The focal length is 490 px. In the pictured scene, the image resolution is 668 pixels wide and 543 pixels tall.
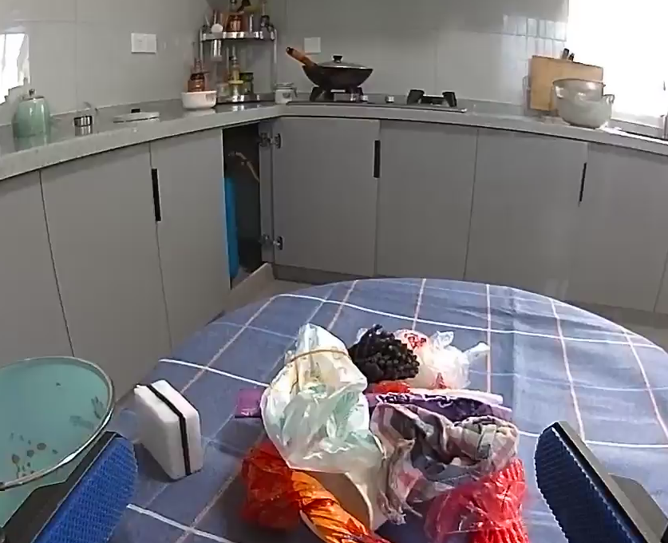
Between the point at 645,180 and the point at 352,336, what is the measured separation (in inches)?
64.99

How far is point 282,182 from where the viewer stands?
6.798ft

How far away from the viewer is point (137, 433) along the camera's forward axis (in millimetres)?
367

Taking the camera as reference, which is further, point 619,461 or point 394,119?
point 394,119

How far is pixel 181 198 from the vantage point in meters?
1.44

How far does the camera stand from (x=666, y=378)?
1.453 feet

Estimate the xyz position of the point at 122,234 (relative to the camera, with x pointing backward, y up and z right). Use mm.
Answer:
(-1193, 100, -546)

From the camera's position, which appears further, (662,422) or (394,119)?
(394,119)

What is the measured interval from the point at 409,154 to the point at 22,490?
1774mm

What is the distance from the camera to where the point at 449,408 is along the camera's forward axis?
1.104 feet

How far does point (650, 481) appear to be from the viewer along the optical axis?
31.3 centimetres

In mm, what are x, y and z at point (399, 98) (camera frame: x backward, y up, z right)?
(-2139, 788, 297)

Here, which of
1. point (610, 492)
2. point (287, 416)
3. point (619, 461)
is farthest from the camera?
point (619, 461)

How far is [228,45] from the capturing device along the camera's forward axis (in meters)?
2.35

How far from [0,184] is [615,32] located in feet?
8.21

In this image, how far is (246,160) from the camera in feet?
6.87

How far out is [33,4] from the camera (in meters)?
1.28

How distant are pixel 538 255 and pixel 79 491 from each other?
1.98 meters

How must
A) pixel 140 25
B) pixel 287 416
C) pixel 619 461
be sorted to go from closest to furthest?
1. pixel 287 416
2. pixel 619 461
3. pixel 140 25

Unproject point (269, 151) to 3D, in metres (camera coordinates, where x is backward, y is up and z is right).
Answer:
(-2.039, 0.510, -0.272)

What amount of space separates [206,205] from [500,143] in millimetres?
1098

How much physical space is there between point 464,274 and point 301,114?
0.93 metres
